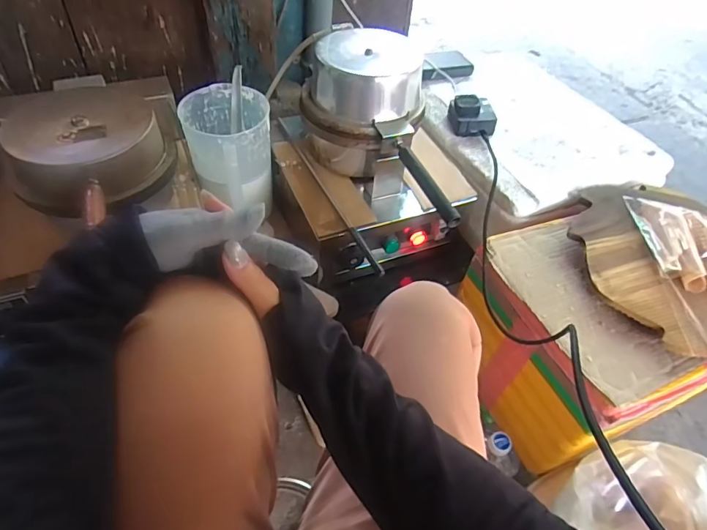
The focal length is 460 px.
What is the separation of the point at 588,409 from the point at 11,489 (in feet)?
1.033

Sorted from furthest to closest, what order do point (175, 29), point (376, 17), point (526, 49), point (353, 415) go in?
point (526, 49) > point (376, 17) > point (175, 29) > point (353, 415)

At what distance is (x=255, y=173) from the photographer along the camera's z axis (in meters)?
0.728

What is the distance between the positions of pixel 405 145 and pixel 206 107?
338mm

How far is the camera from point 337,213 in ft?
2.241

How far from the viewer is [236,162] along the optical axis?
664 mm

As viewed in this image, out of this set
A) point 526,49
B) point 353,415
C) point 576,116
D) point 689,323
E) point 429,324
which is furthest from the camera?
point 526,49

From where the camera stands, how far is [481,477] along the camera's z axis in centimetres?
30.4

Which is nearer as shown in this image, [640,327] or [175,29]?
[640,327]

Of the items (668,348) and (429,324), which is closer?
(429,324)

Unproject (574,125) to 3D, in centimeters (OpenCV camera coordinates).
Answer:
(41.2, -26.0, 85.5)

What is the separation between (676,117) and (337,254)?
174.6 cm

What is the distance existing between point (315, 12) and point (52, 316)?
0.989 meters

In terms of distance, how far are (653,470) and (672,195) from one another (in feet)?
1.427

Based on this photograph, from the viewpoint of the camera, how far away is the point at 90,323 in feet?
0.887

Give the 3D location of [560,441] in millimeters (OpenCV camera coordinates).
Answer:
(275, 235, 611)

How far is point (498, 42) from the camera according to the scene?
2079 millimetres

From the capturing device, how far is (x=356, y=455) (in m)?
0.318

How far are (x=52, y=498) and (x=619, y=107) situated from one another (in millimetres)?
2113

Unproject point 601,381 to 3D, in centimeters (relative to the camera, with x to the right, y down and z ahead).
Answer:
(28.9, 13.6, 53.3)

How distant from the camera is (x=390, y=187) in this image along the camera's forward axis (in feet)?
2.321

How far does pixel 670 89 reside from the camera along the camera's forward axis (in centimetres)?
191.9

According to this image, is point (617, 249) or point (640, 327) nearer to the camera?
point (640, 327)
